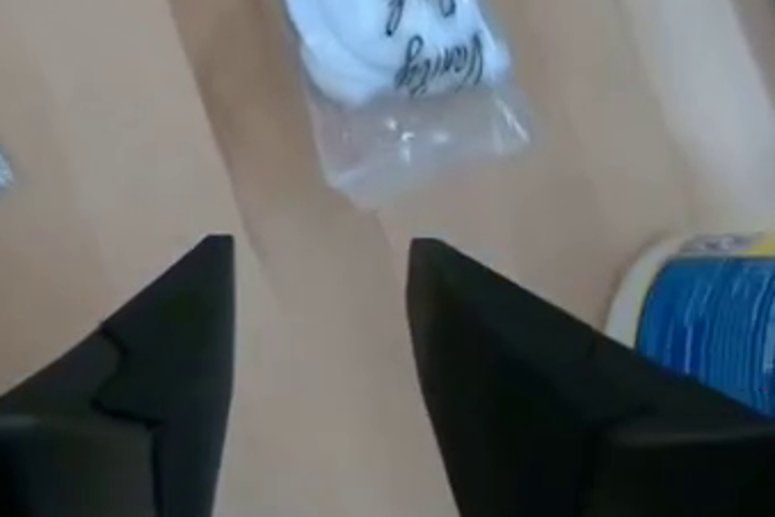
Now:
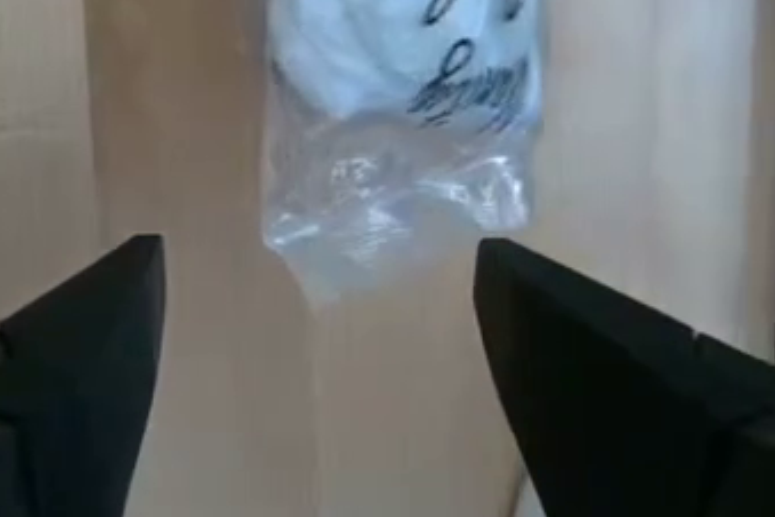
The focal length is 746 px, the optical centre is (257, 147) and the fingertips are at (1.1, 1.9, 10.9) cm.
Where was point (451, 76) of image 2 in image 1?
[414, 60]
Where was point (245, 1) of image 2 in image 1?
[286, 54]
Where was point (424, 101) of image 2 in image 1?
[401, 80]
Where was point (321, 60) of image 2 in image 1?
[336, 74]
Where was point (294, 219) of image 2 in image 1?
[344, 167]
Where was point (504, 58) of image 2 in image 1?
[454, 39]
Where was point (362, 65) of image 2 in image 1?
[359, 70]
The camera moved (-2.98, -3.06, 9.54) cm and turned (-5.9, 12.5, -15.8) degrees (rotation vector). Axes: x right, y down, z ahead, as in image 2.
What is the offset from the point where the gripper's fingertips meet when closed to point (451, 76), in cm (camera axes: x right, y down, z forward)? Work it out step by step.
Same point in image 1: (414, 60)
Lens distortion: small
Without the rotation = (414, 60) rotated by (5.9, -12.5, 15.8) degrees = (280, 9)
Parallax in x = 280 - 451 = -171 px
Pixels from centre = 280 - 257 = 23 px
Depth = (focal length * move right - pixels from centre * move ahead) / parallax = (746 * (-2.98) - 23 * 9.54) / (-171) = (-2223.08 - 219.42) / (-171) = -2442.5 / (-171) = 14.3 cm
Right of the camera = (x - centre x) * depth / focal length = (451 - 257) * 14.3 / 746 = 3.7 cm
Down from the camera = (y - centre y) * depth / focal length = (76 - 147) * 14.3 / 746 = -1.4 cm
Offset = (right, down, depth) - fingertips = (3.7, -1.4, 14.3) - (1.1, 1.9, 10.9) = (2.6, -3.3, 3.4) cm
Between the fingers? no
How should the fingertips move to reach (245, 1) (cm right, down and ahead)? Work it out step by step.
Same point in image 1: (286, 54)
Lens distortion: small
Without the rotation = (286, 54) rotated by (5.9, -12.5, 15.8) degrees = (159, -37)
Parallax in x = 159 - 245 = -86 px
Pixels from centre = 159 - 257 = -98 px
Depth = (focal length * move right - pixels from centre * move ahead) / parallax = (746 * (-2.98) - (-98) * 9.54) / (-86) = (-2223.08 - (-934.92)) / (-86) = -1288.16 / (-86) = 15.0 cm
Right of the camera = (x - centre x) * depth / focal length = (245 - 257) * 15.0 / 746 = -0.2 cm
Down from the camera = (y - centre y) * depth / focal length = (1 - 147) * 15.0 / 746 = -2.9 cm
Offset = (right, down, depth) - fingertips = (-0.2, -2.9, 15.0) - (1.1, 1.9, 10.9) = (-1.3, -4.8, 4.1) cm
Between the fingers? no
